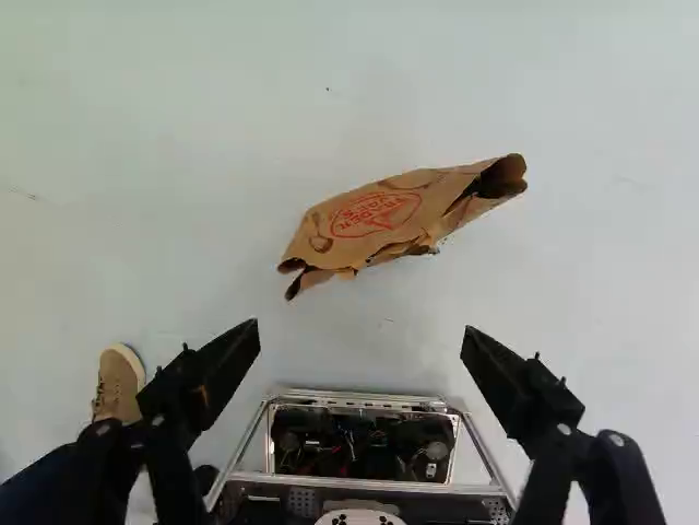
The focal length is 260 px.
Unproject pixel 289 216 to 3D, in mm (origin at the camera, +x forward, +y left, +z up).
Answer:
(694, 182, 154)

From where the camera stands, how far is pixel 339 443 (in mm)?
658

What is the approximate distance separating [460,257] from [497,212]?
14.8 centimetres

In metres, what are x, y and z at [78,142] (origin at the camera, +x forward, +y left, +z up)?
(0.668, 0.743, 0.349)

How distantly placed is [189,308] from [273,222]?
35.8 centimetres

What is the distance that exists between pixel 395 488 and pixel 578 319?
0.667m

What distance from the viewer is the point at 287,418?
677 millimetres

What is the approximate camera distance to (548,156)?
0.653 m

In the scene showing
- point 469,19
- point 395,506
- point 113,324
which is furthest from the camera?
point 113,324

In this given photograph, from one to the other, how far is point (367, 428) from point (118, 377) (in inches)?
28.42

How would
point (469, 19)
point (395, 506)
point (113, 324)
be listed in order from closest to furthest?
point (395, 506) < point (469, 19) < point (113, 324)

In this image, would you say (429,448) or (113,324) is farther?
(113,324)

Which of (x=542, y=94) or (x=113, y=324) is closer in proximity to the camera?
(x=542, y=94)

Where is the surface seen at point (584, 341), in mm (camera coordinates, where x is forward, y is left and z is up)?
(746, -655, -195)

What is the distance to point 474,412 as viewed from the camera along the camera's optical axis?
794 millimetres

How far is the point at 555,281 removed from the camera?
2.343 ft

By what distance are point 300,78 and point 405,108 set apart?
0.265 meters

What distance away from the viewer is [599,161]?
0.651 meters

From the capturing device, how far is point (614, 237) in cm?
68.6

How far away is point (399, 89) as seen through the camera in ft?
2.062

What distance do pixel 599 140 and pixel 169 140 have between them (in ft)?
3.578

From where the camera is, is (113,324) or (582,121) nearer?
(582,121)

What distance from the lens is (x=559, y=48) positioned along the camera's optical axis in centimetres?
60.4
